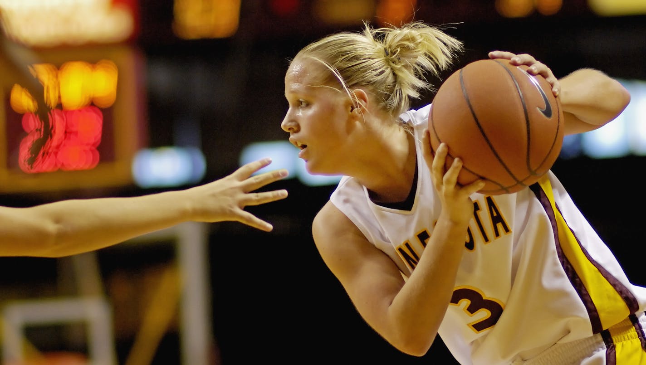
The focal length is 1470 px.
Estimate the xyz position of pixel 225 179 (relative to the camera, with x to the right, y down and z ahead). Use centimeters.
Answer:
(-30, -1, 449)

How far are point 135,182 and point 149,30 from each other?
13.5 ft

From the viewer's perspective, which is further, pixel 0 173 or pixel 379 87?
pixel 0 173

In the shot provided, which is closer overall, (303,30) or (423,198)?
(423,198)

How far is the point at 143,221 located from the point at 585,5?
888 centimetres

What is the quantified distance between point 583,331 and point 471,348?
0.58 metres

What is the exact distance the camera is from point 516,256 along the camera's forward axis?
475cm

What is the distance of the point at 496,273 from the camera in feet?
15.3

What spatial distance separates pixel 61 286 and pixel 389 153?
47.7 ft

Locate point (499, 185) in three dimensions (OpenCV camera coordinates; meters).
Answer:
(0.49, 0.01, 4.11)

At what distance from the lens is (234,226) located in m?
18.8

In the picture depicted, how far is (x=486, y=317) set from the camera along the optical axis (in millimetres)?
4805

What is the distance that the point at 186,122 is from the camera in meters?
18.0

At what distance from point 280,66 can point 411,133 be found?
12.1 meters

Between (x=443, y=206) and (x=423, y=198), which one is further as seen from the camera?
(x=423, y=198)

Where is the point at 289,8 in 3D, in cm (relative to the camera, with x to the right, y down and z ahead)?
(-31, -158, 1326)

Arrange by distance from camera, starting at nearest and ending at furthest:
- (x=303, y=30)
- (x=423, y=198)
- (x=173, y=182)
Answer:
(x=423, y=198) < (x=303, y=30) < (x=173, y=182)

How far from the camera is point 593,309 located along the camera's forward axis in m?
4.58

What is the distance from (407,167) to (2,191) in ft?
36.4

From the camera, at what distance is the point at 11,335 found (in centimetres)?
1560

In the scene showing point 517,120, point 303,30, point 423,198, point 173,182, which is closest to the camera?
point 517,120

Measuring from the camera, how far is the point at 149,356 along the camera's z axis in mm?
18937

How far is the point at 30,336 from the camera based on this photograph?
61.0 feet
